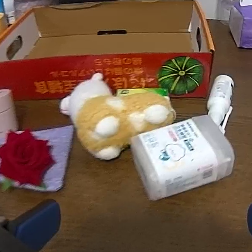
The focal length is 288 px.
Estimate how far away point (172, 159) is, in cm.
25.2
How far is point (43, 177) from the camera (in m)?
0.280
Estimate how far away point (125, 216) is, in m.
0.259
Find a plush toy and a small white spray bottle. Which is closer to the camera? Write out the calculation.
Plush toy: pixel (115, 116), depth ≈ 28.3 cm
Small white spray bottle: pixel (220, 91), depth ≈ 35.6 cm
Depths: 28.3 < 35.6
Closer: plush toy
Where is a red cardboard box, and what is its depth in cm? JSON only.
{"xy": [129, 71], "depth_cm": 36.1}
